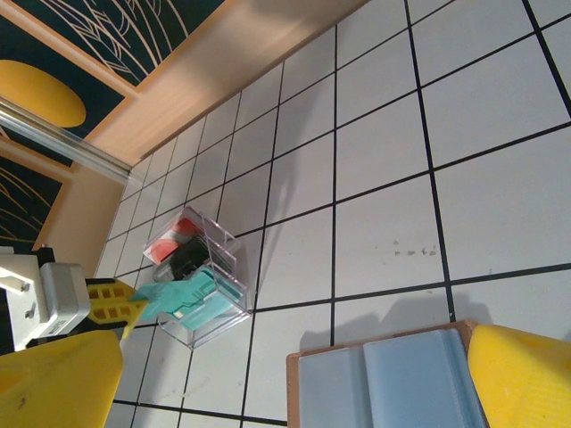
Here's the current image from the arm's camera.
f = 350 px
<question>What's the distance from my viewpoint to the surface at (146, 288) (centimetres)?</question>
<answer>Looks like 35.6 cm.</answer>
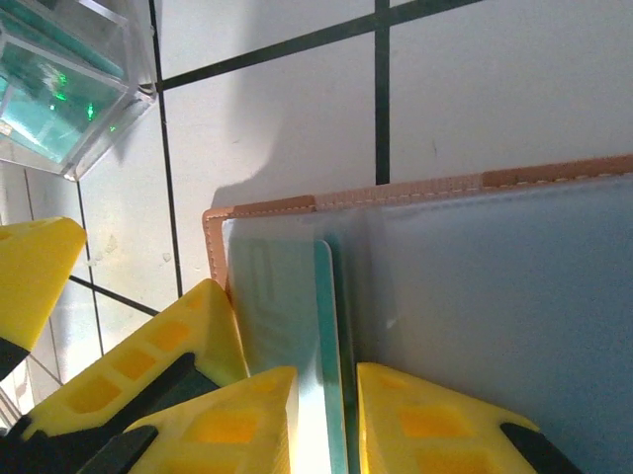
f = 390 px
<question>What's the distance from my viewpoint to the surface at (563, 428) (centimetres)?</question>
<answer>Looks like 7.0 cm.</answer>
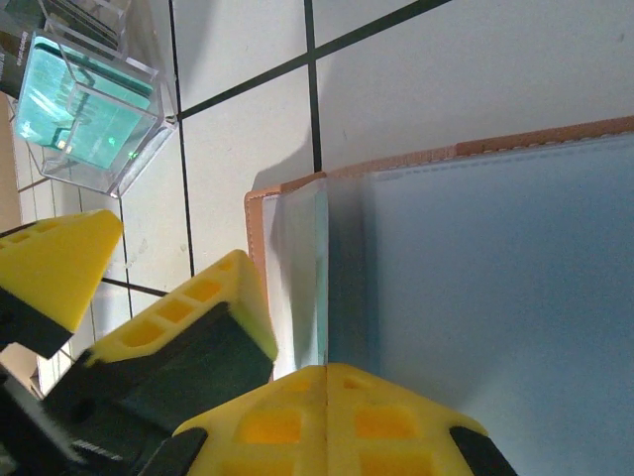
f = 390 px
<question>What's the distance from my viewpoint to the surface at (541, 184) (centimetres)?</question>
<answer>Looks like 8.4 cm.</answer>
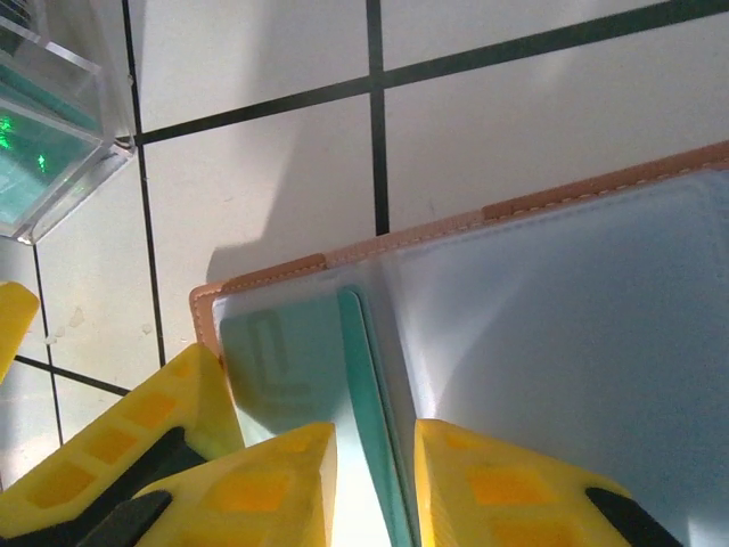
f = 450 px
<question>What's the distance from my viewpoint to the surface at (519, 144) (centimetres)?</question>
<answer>Looks like 9.0 cm.</answer>
